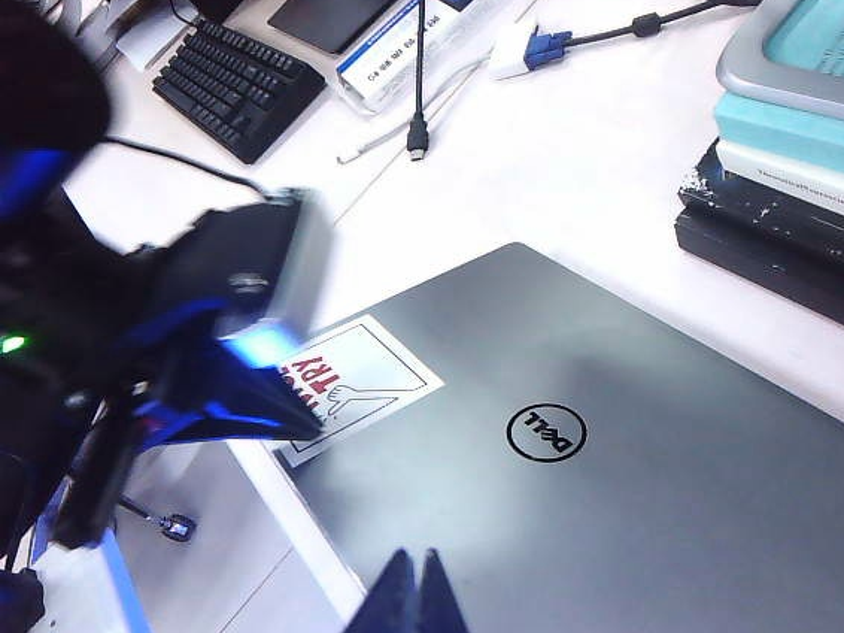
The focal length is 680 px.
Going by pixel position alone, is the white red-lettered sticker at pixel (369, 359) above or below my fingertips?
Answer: Above
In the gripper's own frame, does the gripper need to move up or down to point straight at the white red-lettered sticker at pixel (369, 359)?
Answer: Down
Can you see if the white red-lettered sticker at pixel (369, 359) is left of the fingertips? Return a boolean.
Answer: True
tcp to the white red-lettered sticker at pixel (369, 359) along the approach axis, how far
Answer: 263 mm
